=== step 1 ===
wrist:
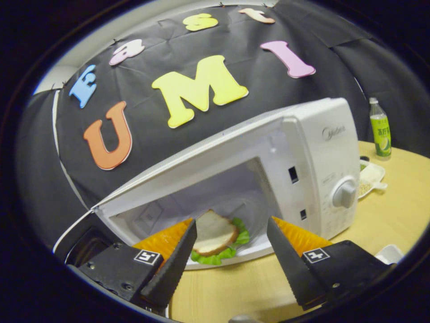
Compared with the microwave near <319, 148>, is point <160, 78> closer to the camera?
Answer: Nope.
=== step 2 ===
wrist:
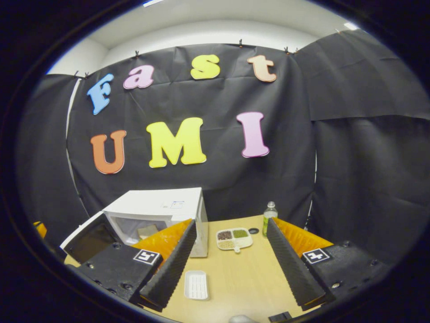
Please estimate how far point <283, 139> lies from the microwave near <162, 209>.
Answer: Around 804 mm.
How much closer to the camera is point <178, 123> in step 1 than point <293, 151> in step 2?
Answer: 276 mm.
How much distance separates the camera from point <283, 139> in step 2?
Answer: Around 825 mm.
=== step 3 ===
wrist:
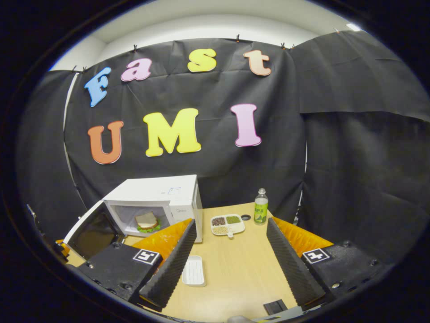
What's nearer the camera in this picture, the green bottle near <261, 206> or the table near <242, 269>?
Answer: The table.
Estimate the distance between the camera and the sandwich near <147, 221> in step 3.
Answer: Around 574 mm.
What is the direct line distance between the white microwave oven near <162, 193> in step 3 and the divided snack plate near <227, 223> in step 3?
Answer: Around 359 mm.
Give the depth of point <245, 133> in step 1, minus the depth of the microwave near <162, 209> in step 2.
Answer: -344 mm.
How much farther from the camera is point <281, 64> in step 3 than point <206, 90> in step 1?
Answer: 216 mm.
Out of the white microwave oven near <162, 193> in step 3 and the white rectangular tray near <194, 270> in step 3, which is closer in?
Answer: The white rectangular tray.
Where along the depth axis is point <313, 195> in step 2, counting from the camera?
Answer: Around 848 mm.
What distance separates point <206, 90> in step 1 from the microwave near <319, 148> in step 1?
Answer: Around 544 mm.
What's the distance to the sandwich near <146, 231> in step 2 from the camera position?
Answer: Around 518 mm.
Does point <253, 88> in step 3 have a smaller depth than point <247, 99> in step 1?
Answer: Nope.
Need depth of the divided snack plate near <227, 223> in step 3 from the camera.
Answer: Around 647 mm.
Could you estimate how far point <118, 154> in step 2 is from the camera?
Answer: Around 791 mm.
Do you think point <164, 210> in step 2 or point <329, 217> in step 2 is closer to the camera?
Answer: Point <164, 210> in step 2.
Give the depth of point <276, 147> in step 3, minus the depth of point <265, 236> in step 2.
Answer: 338 mm.
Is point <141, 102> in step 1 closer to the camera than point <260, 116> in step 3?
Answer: Yep.
